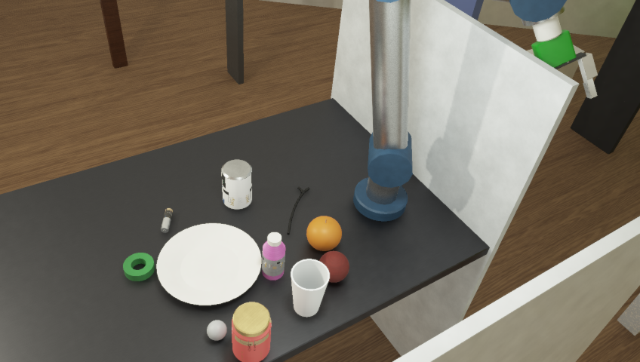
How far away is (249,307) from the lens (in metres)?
1.013

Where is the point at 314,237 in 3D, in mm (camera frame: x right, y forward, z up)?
(-13, 1229, -131)

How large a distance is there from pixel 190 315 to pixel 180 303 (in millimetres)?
39

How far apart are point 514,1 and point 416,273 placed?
623mm

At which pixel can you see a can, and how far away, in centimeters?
[237,184], 128.2 centimeters

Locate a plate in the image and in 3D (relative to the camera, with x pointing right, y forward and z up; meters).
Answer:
(208,264), at (-0.253, 1.210, -0.189)

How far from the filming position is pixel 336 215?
1364mm

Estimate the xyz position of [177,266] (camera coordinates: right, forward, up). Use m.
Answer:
(-0.319, 1.195, -0.192)

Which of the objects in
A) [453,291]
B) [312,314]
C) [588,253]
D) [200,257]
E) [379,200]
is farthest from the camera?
[453,291]

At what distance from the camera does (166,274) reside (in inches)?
45.87

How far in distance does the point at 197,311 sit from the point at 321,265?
0.917ft

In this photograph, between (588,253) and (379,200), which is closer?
(588,253)

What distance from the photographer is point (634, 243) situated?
75.2cm

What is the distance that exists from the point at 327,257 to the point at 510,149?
1.540 feet

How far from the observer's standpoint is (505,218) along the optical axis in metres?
1.255

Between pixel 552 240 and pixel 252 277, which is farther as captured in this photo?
pixel 552 240

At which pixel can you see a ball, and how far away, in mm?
(216, 329), 1054 mm

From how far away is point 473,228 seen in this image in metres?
1.361

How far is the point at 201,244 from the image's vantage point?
4.093 feet

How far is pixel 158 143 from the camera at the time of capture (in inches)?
103.73
